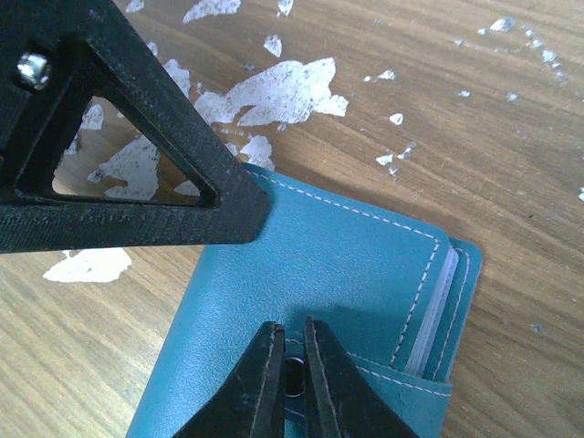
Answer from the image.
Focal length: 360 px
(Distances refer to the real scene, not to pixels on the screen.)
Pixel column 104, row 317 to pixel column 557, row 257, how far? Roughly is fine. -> Looks like 15 cm.
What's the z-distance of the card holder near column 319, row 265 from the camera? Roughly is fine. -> About 10 cm from the camera.
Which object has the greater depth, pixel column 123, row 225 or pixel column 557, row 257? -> Pixel column 557, row 257 is the farther one.
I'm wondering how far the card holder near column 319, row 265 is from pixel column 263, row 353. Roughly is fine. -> 3 cm or so.
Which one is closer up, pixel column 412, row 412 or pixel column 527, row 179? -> Pixel column 412, row 412, it seems.
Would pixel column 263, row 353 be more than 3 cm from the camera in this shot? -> Yep.
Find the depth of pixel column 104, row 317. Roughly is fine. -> That's 13 cm.
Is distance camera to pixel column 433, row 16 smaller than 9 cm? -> Nope.
